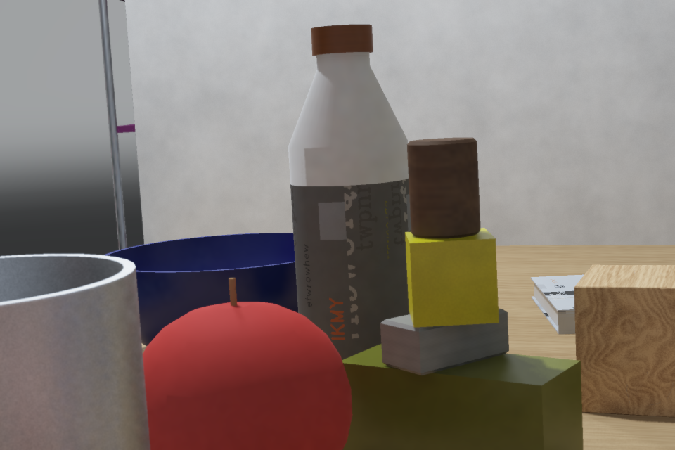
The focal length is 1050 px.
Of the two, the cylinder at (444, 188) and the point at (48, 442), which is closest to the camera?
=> The point at (48, 442)
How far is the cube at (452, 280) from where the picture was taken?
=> 41.8 centimetres
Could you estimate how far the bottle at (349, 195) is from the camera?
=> 49.4 centimetres
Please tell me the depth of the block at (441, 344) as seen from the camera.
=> 42.6 centimetres
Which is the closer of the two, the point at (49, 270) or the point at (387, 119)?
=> The point at (49, 270)
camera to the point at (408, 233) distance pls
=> 44.7 centimetres
